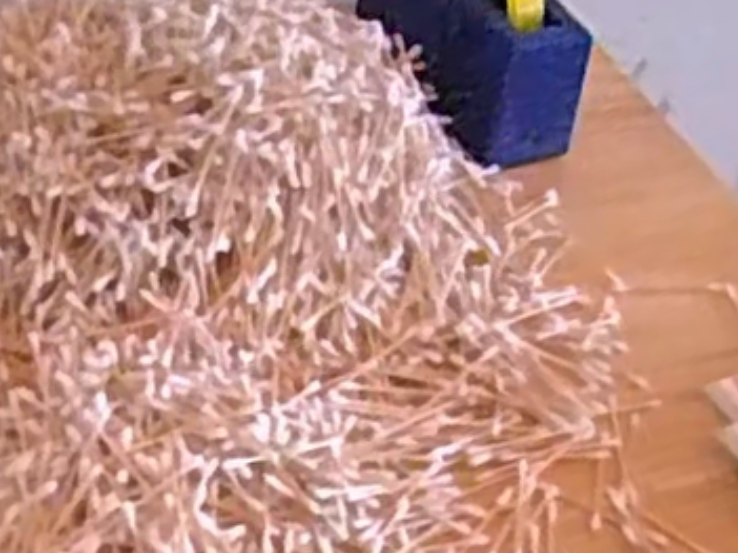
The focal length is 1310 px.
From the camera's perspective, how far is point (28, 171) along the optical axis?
0.724 m

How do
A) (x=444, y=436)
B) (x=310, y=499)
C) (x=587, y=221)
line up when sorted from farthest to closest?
(x=587, y=221) → (x=444, y=436) → (x=310, y=499)

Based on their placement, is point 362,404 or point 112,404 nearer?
point 112,404

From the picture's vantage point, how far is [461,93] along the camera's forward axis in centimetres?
94.0

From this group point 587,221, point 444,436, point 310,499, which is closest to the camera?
point 310,499

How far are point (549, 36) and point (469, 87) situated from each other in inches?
2.75

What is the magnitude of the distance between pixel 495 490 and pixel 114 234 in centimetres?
24.9

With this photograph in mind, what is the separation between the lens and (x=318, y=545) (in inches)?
24.89

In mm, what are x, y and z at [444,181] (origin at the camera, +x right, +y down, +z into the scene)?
(48, -60, 841)

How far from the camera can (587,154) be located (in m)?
0.929

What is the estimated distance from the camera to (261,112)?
73.8 centimetres

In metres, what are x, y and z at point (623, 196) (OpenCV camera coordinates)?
(0.175, -0.055, 0.910)

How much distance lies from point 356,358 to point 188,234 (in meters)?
0.117

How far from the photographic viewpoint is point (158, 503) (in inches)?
23.98

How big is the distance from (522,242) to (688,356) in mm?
128

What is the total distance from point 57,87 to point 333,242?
0.177 meters

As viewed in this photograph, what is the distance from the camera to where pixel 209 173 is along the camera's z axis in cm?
72.8

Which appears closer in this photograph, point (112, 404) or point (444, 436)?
point (112, 404)

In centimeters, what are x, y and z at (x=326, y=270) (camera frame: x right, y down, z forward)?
(-2.4, -0.3, 74.9)

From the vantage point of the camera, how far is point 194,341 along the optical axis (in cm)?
70.9

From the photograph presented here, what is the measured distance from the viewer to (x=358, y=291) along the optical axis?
0.755 m

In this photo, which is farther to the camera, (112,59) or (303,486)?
(112,59)
